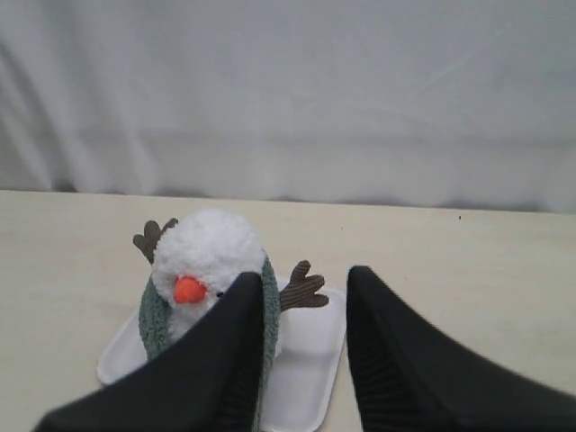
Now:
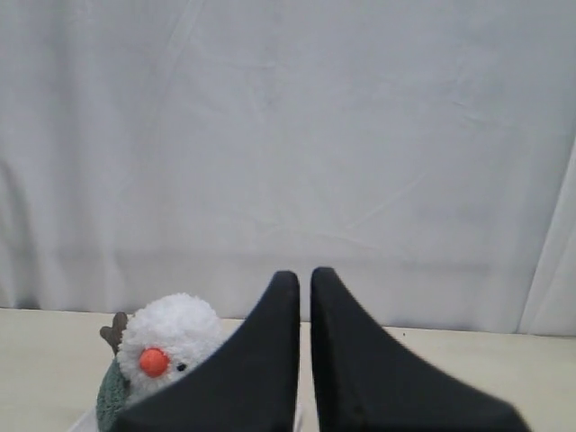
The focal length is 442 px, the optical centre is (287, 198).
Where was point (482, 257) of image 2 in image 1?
[567, 133]
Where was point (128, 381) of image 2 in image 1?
[167, 303]
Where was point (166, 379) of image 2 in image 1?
[205, 306]
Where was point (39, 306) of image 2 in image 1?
[74, 187]
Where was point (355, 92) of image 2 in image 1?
out of view
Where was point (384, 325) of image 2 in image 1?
[437, 206]
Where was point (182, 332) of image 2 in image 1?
[217, 259]
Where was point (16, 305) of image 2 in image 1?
[52, 186]
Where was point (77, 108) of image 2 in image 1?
out of view
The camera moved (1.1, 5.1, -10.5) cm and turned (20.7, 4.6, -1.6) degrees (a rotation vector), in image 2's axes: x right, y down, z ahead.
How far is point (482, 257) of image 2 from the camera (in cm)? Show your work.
Same point in image 1: (567, 133)
Lens distortion: small
With the camera's turn undone = (567, 133) rotated by (-20.7, -4.6, 1.6) degrees = (523, 301)
Parallax in y = 301 - 257 = 44 px
Pixels from centre = 301 - 198 = 103 px
Depth = (focal length * move down - pixels from centre * move ahead) / parallax = (442 * 5.1 - 103 * (-10.5)) / 44 = (2254.2 - (-1081.5)) / 44 = 3335.7 / 44 = 75.8 cm
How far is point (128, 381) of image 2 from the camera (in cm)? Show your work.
Same point in image 1: (167, 303)
Lens distortion: small
With the camera's turn undone = (167, 303) rotated by (-20.7, -4.6, 1.6) degrees = (96, 498)
Parallax in y = 498 - 381 = 117 px
Pixels from centre = 498 - 198 = 300 px
Depth = (focal length * move down - pixels from centre * move ahead) / parallax = (442 * 5.1 - 300 * (-10.5)) / 117 = (2254.2 - (-3150)) / 117 = 5404.2 / 117 = 46.2 cm
